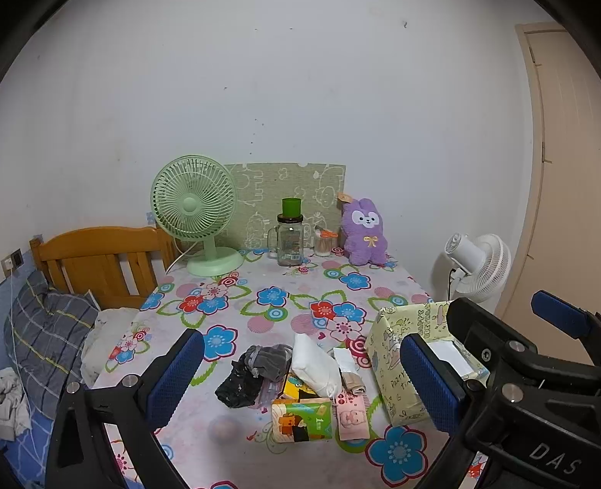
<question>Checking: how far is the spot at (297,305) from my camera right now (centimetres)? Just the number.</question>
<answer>49.8</answer>
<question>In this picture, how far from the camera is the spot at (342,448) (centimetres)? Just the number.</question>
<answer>20.5</answer>
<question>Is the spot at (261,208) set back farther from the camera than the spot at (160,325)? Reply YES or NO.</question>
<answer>YES</answer>
